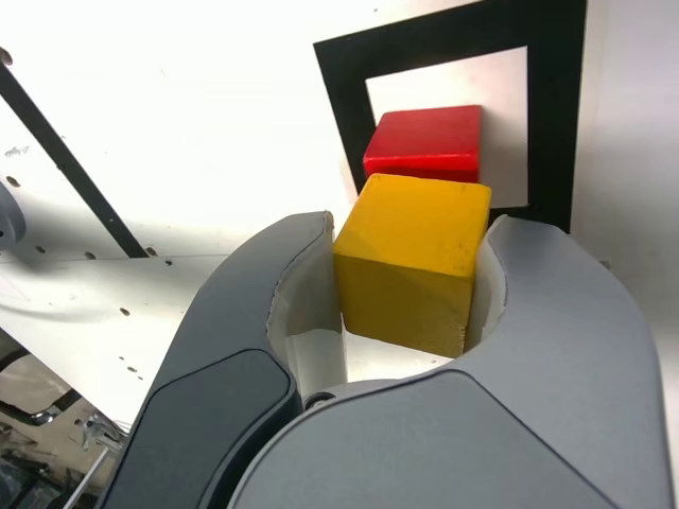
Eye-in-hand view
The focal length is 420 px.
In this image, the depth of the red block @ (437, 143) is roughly 14.6 centimetres.
